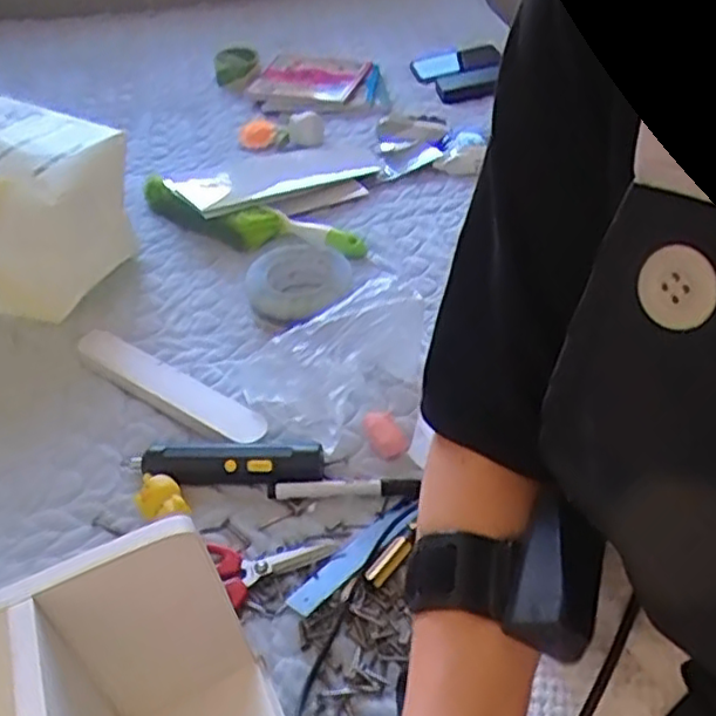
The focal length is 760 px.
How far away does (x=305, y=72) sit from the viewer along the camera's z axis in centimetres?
133.0

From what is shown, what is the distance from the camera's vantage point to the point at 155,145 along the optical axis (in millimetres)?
1165

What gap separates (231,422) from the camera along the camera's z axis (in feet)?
2.335

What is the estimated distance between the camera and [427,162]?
110.5 centimetres

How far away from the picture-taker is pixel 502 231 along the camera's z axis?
0.987ft

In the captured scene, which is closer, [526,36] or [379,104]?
[526,36]

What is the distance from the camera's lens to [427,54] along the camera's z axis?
139.0 cm

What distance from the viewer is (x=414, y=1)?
4.787 feet

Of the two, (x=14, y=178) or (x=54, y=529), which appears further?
(x=14, y=178)

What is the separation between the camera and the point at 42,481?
685 mm

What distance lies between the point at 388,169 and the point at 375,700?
77.2 centimetres

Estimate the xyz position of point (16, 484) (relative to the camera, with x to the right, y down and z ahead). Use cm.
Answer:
(-30.5, 11.3, 68.1)

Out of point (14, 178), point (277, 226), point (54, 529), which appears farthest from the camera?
point (277, 226)

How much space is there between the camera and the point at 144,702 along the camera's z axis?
1.423ft

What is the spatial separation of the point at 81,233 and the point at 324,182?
0.342 meters

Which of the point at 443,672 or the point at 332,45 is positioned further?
the point at 332,45

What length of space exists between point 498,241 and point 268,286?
571 mm

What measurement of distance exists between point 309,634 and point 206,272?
500 millimetres

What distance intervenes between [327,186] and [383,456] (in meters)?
0.480

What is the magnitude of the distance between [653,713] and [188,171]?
0.996m

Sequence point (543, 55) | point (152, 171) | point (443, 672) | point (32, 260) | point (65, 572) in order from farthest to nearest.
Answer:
point (152, 171) → point (32, 260) → point (65, 572) → point (443, 672) → point (543, 55)

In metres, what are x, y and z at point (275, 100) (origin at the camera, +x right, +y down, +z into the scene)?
(-0.138, -0.434, 1.280)

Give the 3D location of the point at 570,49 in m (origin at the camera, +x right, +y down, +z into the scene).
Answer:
(0.067, -0.097, 0.239)
